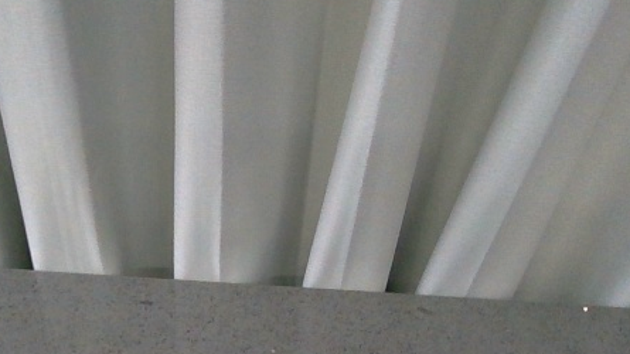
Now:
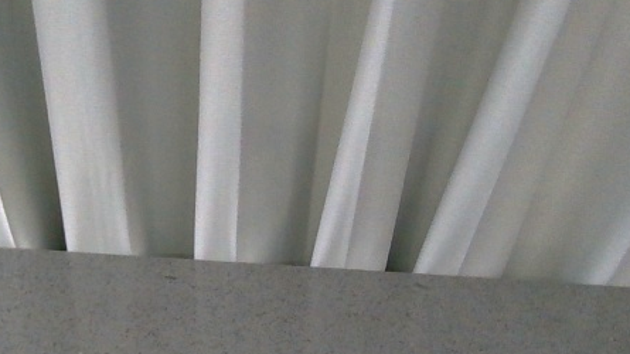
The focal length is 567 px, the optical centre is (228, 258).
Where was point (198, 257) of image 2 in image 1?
[178, 276]
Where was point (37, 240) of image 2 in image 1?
[0, 258]
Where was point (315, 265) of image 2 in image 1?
[307, 286]
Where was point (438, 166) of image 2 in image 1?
[446, 178]
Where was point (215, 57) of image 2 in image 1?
[191, 59]
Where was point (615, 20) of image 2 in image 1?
out of view
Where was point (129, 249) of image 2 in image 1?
[101, 268]
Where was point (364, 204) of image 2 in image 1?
[363, 222]
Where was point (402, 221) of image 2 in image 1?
[405, 237]
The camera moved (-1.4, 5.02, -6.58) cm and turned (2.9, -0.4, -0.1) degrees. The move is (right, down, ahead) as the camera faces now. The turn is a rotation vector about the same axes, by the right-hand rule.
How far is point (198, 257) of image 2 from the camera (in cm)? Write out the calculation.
Same point in image 1: (178, 276)
Lens distortion: small
With the camera's turn undone = (178, 276) rotated by (-2.9, 0.4, 0.1) degrees = (182, 305)
Disparity in y = 305 - 257 = 48 px
Pixels from centre = 305 - 258 = 47 px
Depth = (focal length * move down - pixels from centre * move ahead) / disparity = (567 * 5.02 - 47 * (-6.58)) / 48 = (2846.34 - (-309.26)) / 48 = 3155.6 / 48 = 65.7 cm
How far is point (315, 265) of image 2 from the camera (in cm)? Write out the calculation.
Same point in image 1: (307, 286)
Lens distortion: small
With the camera's turn undone = (307, 286) rotated by (-2.9, 0.4, 0.1) degrees = (311, 315)
Disparity in y = 315 - 265 = 50 px
Pixels from centre = 315 - 258 = 57 px
Depth = (focal length * move down - pixels from centre * move ahead) / disparity = (567 * 5.02 - 57 * (-6.58)) / 50 = (2846.34 - (-375.06)) / 50 = 3221.4 / 50 = 64.4 cm
